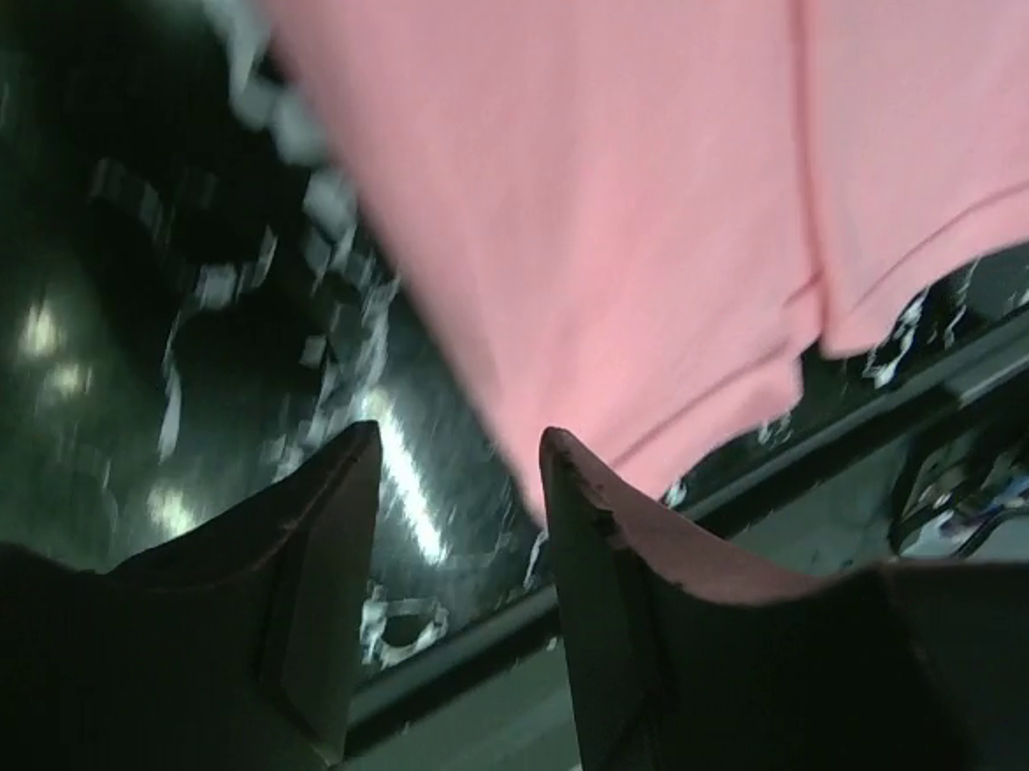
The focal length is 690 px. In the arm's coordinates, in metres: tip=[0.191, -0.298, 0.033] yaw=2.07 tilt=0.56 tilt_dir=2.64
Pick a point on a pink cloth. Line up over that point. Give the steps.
Pink cloth: pixel (652, 157)
Spot straight below the gripper: (419, 391)
Gap right in the picture ~ 0.056 m
Gap up in the picture ~ 0.052 m
Picture right, in the arm's axes = (cos(yaw), sin(yaw)) = (cos(2.07), sin(2.07)) = (-0.479, 0.878)
Picture up, in the arm's axes = (-sin(yaw), cos(yaw)) = (-0.878, -0.479)
Move = gap right * picture right + gap up * picture up = 0.056 * (-0.479, 0.878) + 0.052 * (-0.878, -0.479) = (-0.072, 0.024) m
Target = tip + move = (0.191, -0.298) + (-0.072, 0.024) = (0.119, -0.274) m
Length of the move = sqrt((-0.072)**2 + 0.024**2) = 0.076 m
Lined up before the move (within 0.02 m)? 0.076 >= 0.02, so no
